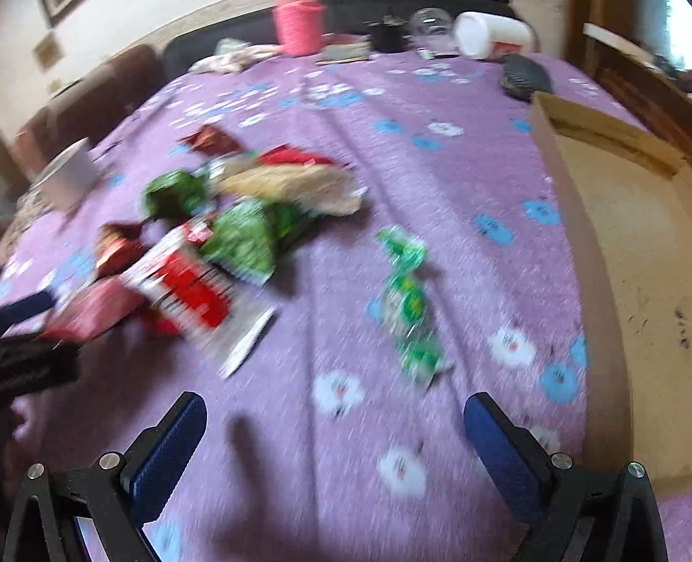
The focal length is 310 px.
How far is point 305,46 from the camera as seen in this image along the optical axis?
0.433 m

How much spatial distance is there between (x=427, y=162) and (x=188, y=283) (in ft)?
0.551

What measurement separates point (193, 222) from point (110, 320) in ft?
0.246

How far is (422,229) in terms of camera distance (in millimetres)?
164

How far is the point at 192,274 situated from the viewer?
13.3cm

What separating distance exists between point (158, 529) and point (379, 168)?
24.1cm

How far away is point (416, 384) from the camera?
4.60 inches

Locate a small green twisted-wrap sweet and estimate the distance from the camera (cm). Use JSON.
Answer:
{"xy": [407, 299], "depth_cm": 12.1}

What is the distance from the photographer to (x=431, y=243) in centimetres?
15.8

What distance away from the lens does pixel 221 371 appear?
0.424 feet

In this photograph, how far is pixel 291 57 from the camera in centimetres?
45.2

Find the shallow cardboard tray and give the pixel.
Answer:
(642, 269)

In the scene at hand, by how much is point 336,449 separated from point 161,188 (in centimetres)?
18.8

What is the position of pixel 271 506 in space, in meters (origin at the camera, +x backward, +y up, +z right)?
(-0.093, -0.085, -0.028)

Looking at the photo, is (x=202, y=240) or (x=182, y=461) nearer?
(x=182, y=461)

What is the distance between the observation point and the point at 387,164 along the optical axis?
199mm

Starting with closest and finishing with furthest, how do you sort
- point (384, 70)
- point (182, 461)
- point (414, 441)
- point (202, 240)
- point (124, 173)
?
1. point (182, 461)
2. point (414, 441)
3. point (202, 240)
4. point (124, 173)
5. point (384, 70)

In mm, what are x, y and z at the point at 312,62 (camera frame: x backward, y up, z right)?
(-401, 348, -48)

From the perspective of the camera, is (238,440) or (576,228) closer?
(238,440)
